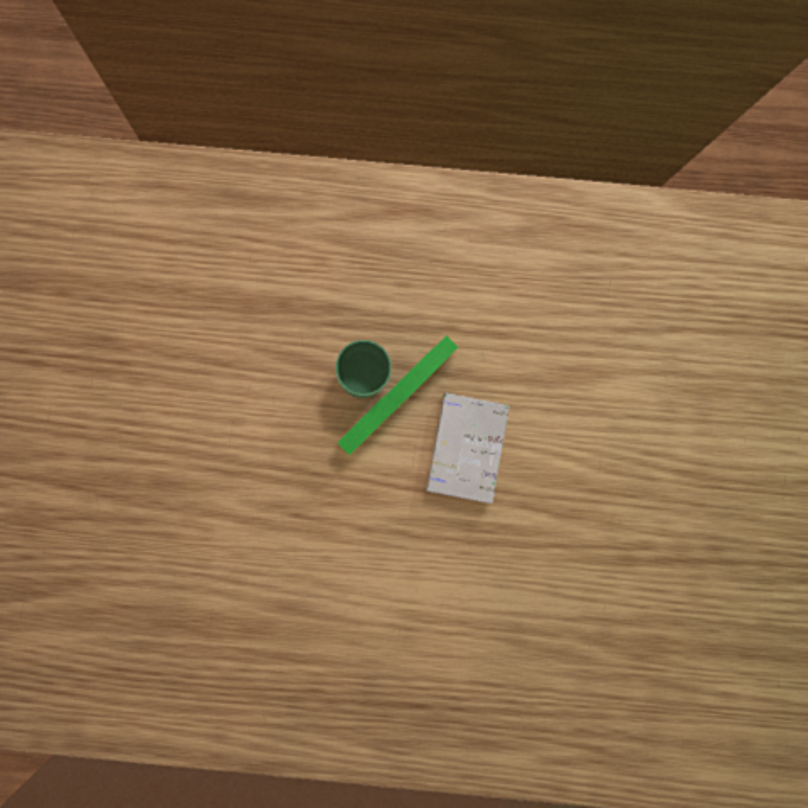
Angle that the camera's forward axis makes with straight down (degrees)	8 degrees
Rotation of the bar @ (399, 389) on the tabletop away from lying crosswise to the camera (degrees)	45 degrees
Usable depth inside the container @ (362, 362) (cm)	3.8 cm
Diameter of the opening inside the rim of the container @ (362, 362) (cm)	4.2 cm
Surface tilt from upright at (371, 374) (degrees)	90 degrees
